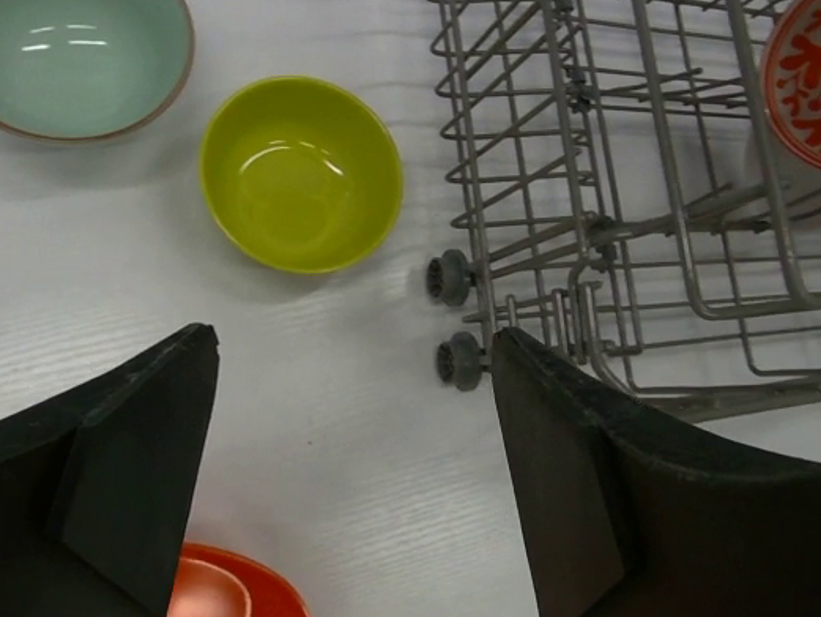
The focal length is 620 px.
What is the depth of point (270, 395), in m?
0.35
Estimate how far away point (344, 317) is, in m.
0.38
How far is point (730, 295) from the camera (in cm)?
47.0
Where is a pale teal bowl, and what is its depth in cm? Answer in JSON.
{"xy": [59, 30], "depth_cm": 33.1}
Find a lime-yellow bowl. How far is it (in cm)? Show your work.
Location: (300, 174)
Endpoints: (199, 175), (402, 175)
Size in pixels = 402 - 199 = 203 px
Physical size ≈ 11.3 cm
Depth = focal length × physical size / size in pixels = 620 × 11.3 / 203 = 34.5 cm
